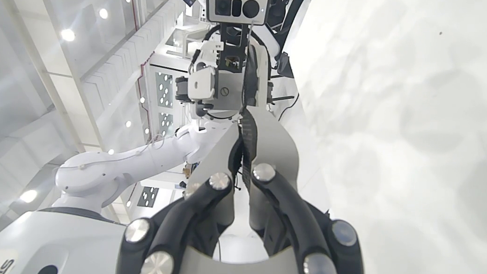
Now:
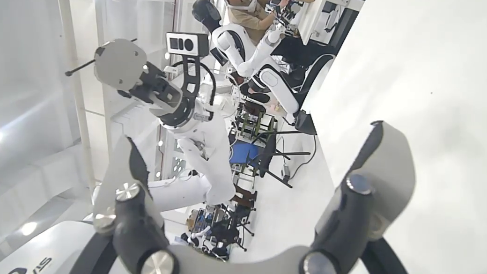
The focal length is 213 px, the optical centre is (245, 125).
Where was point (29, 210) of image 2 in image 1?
[23, 179]
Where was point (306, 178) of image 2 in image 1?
[290, 121]
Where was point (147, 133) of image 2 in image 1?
[126, 91]
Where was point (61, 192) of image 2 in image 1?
[51, 159]
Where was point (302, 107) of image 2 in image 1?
[284, 50]
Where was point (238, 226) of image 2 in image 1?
hidden
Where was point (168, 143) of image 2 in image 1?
[151, 98]
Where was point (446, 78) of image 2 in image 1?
[462, 13]
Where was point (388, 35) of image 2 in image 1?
out of view
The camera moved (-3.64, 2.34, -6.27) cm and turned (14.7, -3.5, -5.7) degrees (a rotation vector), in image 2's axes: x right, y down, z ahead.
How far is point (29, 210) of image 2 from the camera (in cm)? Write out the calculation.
Match in image 1: (23, 179)
Lens distortion: too large to triangulate
Depth: about 384.2 cm
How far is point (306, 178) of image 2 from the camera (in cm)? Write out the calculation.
Match in image 1: (290, 121)
Lens distortion: small
Without the rotation = (290, 121) rotated by (-14.7, 3.5, 5.7) degrees = (303, 182)
Shift in y = 182 - 178 = 4 px, too small to triangulate
Depth: about 230.8 cm
